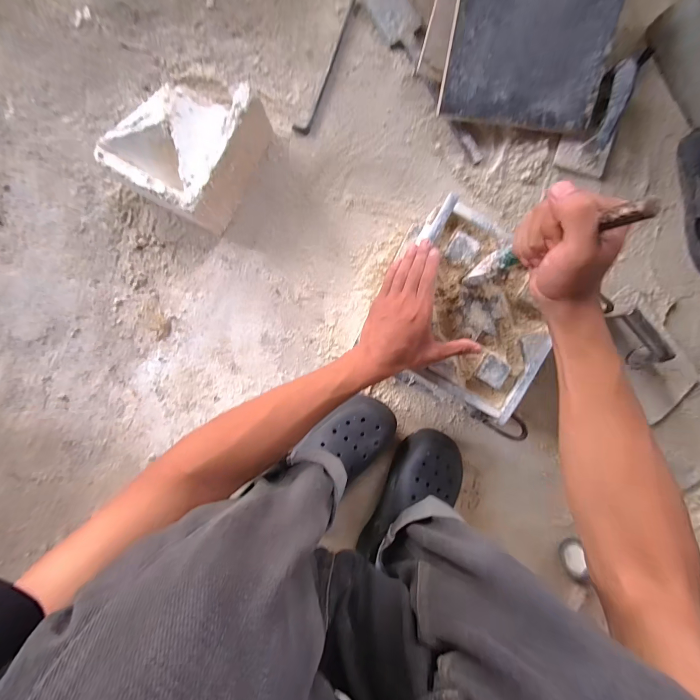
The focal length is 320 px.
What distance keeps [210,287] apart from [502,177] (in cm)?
53.6

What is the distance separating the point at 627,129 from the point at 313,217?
0.557 m

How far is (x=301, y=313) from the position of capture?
1.834 feet

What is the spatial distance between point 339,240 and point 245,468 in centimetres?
40.7

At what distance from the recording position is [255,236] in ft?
1.791

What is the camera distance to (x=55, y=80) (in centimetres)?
53.7

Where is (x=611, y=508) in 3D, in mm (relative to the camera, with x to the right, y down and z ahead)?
(222, 136, 277)

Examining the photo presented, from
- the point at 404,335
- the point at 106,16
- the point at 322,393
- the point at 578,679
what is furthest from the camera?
the point at 106,16

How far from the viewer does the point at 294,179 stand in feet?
1.783

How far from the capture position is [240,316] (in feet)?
1.799

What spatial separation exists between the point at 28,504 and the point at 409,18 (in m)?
1.054

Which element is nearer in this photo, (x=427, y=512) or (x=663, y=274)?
(x=427, y=512)

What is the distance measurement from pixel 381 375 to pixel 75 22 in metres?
0.762

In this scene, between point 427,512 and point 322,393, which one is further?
point 427,512

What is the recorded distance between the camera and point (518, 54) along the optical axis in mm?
500

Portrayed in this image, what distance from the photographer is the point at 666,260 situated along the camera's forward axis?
1.895 ft

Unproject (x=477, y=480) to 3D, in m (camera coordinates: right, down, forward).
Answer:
(0.232, 0.239, 0.591)

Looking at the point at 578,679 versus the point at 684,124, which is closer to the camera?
the point at 578,679

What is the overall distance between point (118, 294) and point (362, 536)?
23.48 inches

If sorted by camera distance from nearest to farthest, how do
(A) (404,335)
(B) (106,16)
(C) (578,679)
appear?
(C) (578,679)
(A) (404,335)
(B) (106,16)

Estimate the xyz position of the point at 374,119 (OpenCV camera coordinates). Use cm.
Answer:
(4.0, -38.9, 54.6)

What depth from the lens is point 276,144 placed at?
21.49 inches

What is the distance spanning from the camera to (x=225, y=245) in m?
0.550
